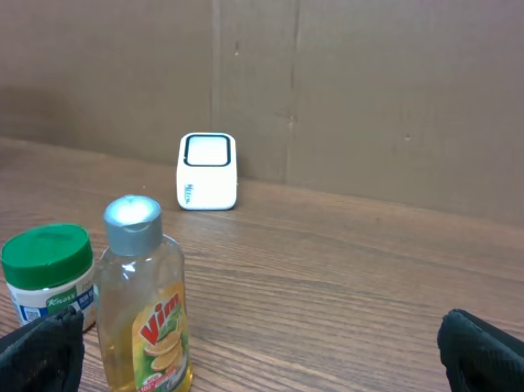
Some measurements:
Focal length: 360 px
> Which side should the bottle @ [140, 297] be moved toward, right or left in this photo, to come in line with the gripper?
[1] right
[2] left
[1] right
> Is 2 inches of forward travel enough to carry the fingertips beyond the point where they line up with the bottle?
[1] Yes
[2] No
[2] No
